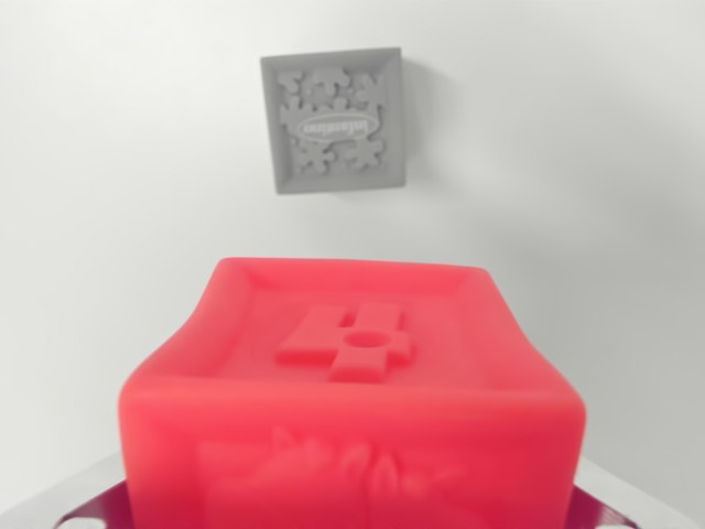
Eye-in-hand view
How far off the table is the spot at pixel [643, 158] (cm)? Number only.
0.0
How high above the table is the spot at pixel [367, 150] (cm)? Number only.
5.1
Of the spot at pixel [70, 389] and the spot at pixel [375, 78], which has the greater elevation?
spot at pixel [375, 78]
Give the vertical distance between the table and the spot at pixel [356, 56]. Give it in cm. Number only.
5.2
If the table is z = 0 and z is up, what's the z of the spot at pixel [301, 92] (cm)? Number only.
5.1
